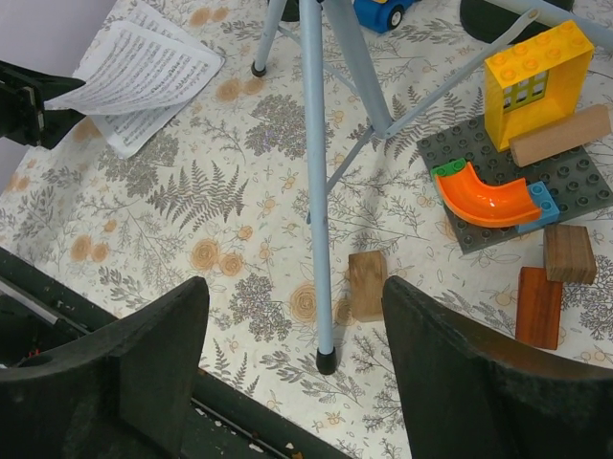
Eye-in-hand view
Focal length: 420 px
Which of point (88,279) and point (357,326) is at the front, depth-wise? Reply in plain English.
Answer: Point (357,326), it seems.
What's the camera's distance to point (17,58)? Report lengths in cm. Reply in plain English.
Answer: Around 70.3 centimeters.
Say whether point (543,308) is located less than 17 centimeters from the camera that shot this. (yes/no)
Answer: no
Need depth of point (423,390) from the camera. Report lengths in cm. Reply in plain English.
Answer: Its depth is about 10.1 centimeters.
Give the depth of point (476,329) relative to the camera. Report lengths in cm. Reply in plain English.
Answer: The depth is 9.5 centimeters.
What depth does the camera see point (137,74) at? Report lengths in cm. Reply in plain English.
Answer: Close to 66.7 centimeters.
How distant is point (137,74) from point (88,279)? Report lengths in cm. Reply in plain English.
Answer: That's roughly 34.3 centimeters.
